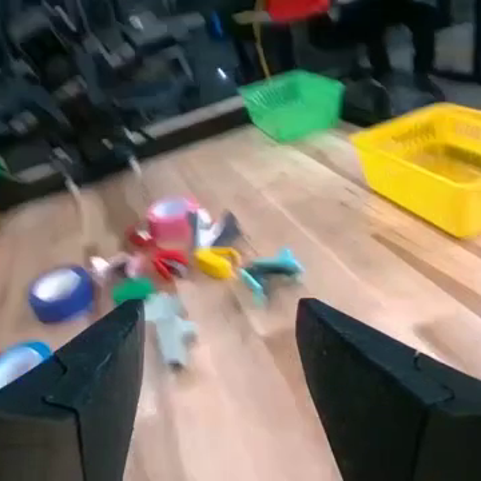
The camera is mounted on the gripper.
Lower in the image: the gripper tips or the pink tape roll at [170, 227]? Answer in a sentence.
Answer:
In the image, the gripper tips appear lower than the pink tape roll at [170, 227].
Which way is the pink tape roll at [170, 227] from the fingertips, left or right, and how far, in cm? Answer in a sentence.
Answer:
To line the gripper up with the pink tape roll at [170, 227], it needs to move 2.9 centimetres to the left.
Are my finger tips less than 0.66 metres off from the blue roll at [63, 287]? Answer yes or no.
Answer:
yes
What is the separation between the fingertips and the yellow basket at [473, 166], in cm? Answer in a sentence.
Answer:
The gap from the gripper tips to the yellow basket at [473, 166] is around 42.4 centimetres.
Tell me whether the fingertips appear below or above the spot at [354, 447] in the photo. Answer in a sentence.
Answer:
The fingertips appear above the spot at [354, 447] in the photo.
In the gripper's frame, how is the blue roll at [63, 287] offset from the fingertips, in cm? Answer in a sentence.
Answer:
In the end effector's own frame, reaching the blue roll at [63, 287] takes a move of 12.8 centimetres to the left, 13.1 centimetres down and 27.4 centimetres forward.
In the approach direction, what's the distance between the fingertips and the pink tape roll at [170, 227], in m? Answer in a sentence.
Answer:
Measured along the approach axis, the fingertips are short of the pink tape roll at [170, 227] by 0.355 metres.
